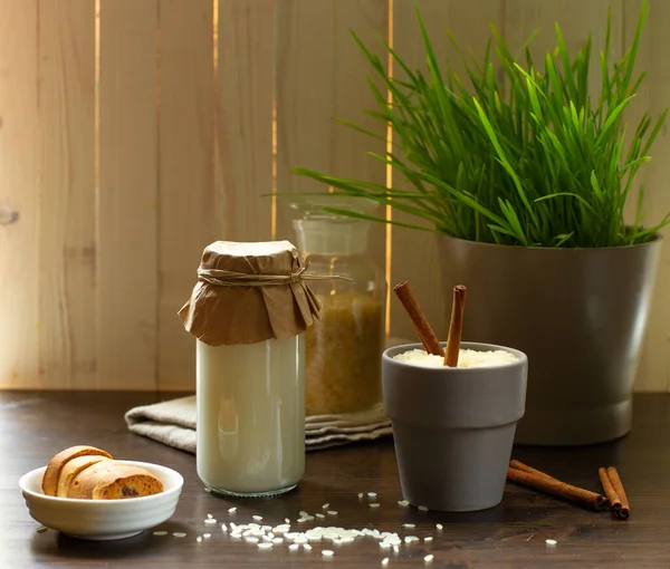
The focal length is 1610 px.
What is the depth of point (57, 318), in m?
1.42
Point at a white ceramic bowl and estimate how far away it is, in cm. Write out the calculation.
Location: (103, 509)
Edge pixels: (28, 510), (178, 501)
Apparent span = √((178 − 28)² + (510 − 501)²) = 150 px
True span ≈ 9.5 cm
Depth = focal length × true span / apparent span = 1610 × 9.5 / 150 = 102.0 cm
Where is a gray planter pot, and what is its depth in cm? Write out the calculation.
Location: (561, 328)
Edge pixels: (503, 246), (630, 426)
Apparent span = √((630 − 503)² + (426 − 246)²) = 220 px
True span ≈ 16.8 cm
Depth = focal length × true span / apparent span = 1610 × 16.8 / 220 = 122.9 cm
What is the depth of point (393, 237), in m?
1.41
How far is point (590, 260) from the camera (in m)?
1.20
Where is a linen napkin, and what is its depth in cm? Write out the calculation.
Location: (317, 427)
Edge pixels: (127, 423), (389, 423)
Apparent span = 389 − 127 = 262 px
True span ≈ 20.5 cm
Depth = focal length × true span / apparent span = 1610 × 20.5 / 262 = 126.0 cm
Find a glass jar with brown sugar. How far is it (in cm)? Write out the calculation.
Location: (342, 310)
Edge pixels: (333, 196), (348, 411)
Apparent span = √((348 − 333)² + (411 − 196)²) = 216 px
True span ≈ 17.1 cm
Depth = focal length × true span / apparent span = 1610 × 17.1 / 216 = 127.5 cm
